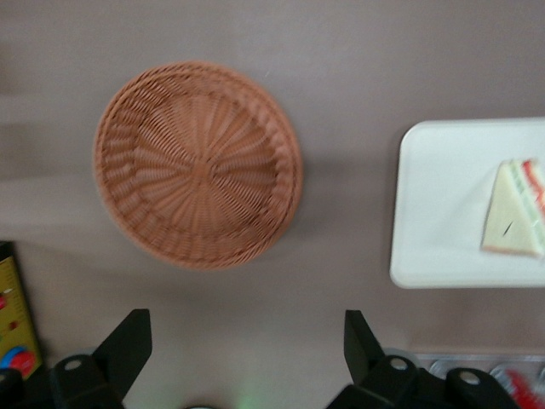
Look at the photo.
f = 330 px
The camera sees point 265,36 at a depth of forty-five centimetres.
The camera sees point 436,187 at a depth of fifty centimetres.
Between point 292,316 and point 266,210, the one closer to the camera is point 266,210.
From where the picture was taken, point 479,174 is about forty-nine centimetres away.
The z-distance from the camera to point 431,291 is fifty-six centimetres.
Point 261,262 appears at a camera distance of fifty-six centimetres.
